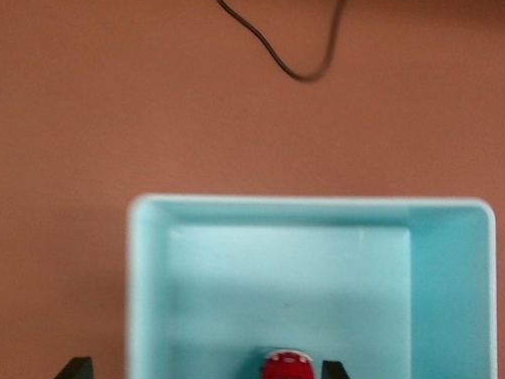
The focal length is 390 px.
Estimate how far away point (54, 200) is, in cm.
34.9
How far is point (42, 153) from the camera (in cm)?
35.0
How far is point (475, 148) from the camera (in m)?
0.362
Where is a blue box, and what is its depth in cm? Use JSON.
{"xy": [375, 285], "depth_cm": 35.5}
